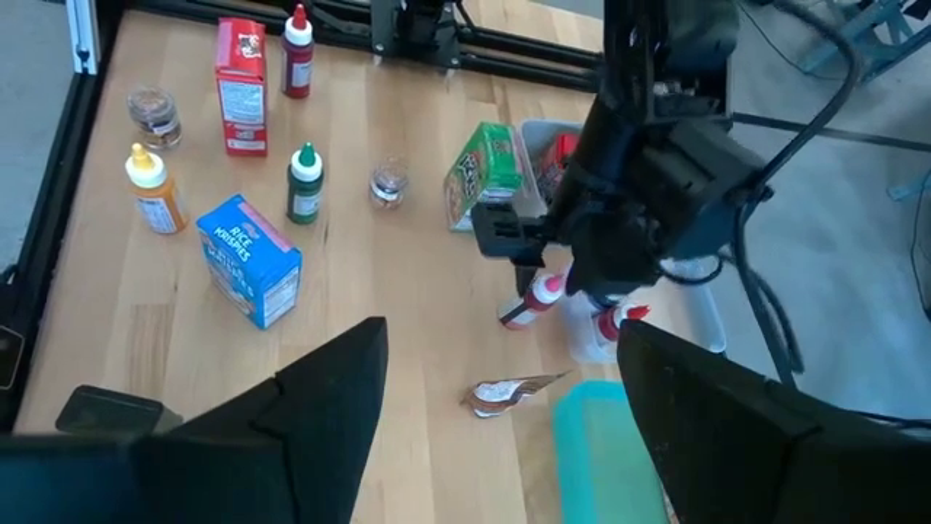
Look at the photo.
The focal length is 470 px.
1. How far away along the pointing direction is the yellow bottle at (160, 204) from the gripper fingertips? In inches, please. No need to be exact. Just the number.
12
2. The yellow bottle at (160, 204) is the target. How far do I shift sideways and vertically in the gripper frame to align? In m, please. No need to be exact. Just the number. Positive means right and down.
[-0.28, 0.05]
